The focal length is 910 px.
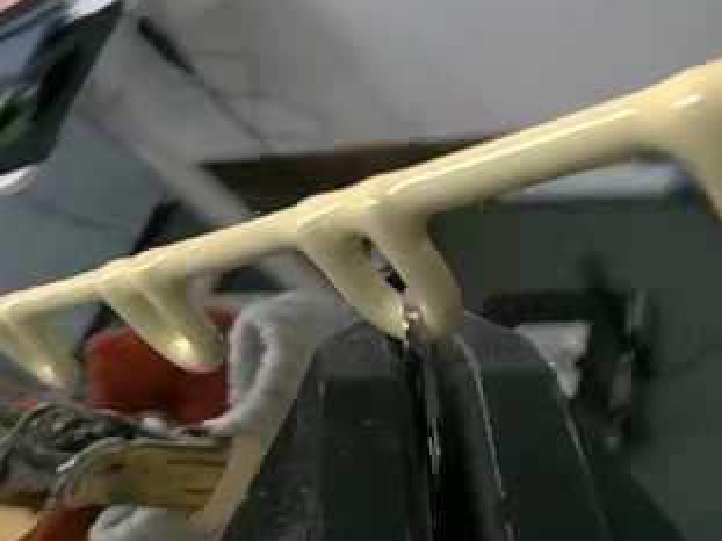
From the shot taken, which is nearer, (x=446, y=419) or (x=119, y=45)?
(x=446, y=419)

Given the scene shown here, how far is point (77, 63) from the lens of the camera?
1.04 metres

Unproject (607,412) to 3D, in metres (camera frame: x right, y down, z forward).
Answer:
(0.282, 0.162, 1.052)

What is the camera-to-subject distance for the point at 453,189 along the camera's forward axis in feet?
0.28

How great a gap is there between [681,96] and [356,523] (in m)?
0.04

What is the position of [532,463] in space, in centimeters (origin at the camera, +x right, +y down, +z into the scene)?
(1.3, 1.5, 7.1)

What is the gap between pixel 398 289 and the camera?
0.316 feet

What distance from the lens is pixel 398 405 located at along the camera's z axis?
77mm

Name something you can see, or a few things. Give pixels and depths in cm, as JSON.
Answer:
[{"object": "yellow bar", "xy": [567, 138], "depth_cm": 7.8}]

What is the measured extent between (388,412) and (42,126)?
1.03 m

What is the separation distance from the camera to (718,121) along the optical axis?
70 mm

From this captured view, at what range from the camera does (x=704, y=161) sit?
7.2cm

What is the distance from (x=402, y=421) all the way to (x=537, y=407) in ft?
0.04

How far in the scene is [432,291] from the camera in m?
0.09

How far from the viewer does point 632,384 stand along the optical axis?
1091 millimetres
